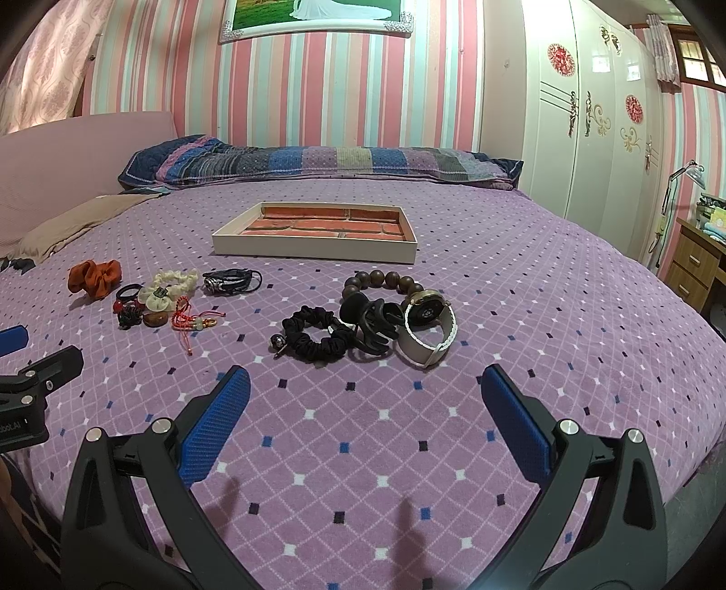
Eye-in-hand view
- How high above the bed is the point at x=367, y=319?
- 2.1 centimeters
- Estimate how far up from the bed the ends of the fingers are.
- 7.9 centimeters
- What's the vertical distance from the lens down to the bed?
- 18.4 centimeters
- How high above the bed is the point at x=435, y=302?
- 1.8 centimeters
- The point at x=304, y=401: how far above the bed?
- 0.0 centimeters
